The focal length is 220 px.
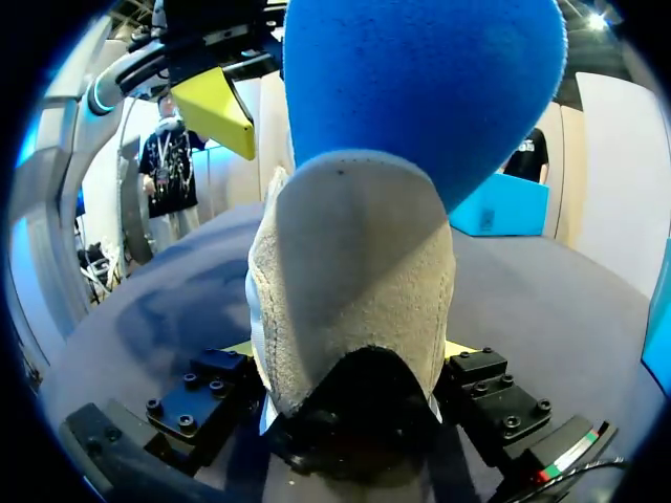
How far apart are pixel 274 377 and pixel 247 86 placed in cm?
228.4

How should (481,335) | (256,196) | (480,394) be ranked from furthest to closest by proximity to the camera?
(256,196) → (481,335) → (480,394)

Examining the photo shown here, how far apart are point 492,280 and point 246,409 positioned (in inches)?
11.09

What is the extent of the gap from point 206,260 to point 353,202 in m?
0.328

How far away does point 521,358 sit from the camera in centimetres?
11.9

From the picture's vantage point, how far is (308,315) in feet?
0.198

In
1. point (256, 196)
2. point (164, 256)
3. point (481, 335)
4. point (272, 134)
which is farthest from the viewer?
point (256, 196)

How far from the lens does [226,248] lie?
13.35 inches

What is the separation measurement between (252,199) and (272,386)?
2.057 metres

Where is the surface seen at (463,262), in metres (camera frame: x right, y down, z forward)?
(0.165, 0.007, 0.289)

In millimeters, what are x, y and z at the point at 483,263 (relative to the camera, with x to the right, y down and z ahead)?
(200, 8, 286)

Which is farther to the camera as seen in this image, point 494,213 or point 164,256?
point 494,213

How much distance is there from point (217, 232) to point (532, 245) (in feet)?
2.344

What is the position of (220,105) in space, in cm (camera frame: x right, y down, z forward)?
(-4.0, -4.7, 4.7)

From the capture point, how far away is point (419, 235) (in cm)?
6.1

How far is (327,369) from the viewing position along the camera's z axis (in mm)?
60

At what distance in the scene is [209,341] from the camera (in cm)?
14.4

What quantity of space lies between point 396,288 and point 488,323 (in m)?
0.160

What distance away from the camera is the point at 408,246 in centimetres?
6.1

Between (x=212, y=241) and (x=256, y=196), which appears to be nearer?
(x=212, y=241)

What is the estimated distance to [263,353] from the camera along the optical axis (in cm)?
6.3

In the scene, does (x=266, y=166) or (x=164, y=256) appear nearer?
(x=164, y=256)

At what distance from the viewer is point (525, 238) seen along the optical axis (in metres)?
0.413
